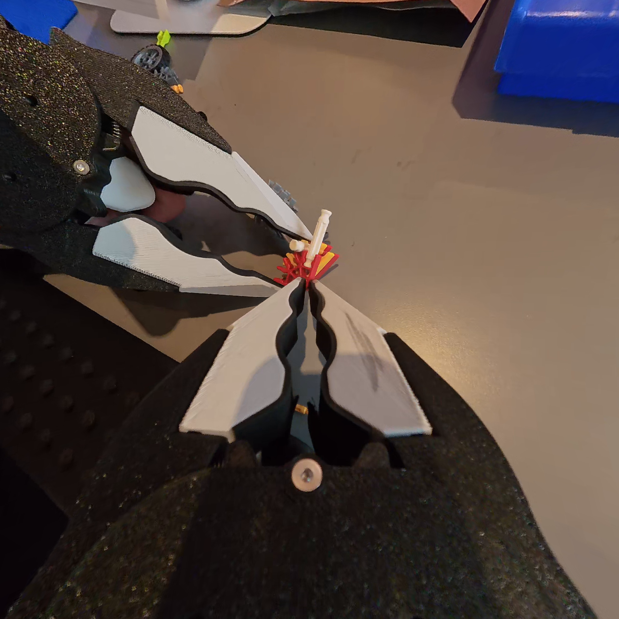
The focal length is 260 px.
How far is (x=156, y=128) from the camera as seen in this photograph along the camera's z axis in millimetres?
118

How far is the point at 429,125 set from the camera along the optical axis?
0.184 meters

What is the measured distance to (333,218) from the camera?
181 millimetres

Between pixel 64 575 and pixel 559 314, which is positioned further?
pixel 559 314

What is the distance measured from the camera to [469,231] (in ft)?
0.517

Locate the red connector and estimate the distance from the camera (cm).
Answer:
[294,268], 15.4 cm

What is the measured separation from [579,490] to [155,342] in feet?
0.813

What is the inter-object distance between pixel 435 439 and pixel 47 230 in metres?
0.171

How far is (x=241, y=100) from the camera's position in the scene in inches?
9.21

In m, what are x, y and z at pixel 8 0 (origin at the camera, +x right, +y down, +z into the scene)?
(-0.351, -0.361, 0.303)

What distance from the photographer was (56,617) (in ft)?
0.118

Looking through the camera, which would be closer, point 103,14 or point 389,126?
point 389,126

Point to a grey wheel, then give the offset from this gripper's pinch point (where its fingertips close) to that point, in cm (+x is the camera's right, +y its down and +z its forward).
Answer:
(152,57), offset (-16.6, -25.1, 12.1)

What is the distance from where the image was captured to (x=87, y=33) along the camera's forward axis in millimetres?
328

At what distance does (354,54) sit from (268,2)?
0.401 feet

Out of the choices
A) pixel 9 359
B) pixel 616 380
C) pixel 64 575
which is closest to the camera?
pixel 64 575

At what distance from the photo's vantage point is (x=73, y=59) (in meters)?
0.104

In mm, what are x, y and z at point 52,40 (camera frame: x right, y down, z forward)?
(-100, -105, 101)

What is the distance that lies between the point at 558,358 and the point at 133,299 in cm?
27.3
